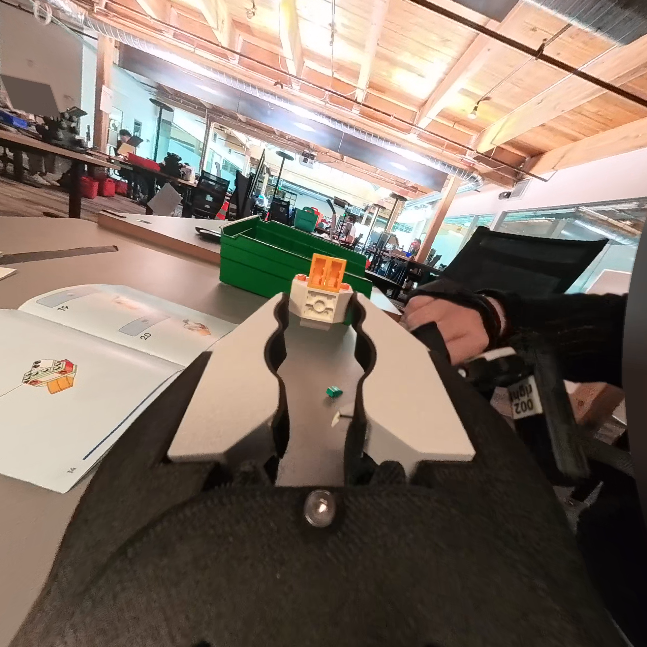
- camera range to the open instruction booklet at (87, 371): 7.9 inches
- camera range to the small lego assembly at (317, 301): 5.3 inches
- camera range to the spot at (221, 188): 165.3 inches
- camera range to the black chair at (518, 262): 34.3 inches
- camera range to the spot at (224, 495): 2.0 inches
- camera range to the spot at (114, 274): 15.4 inches
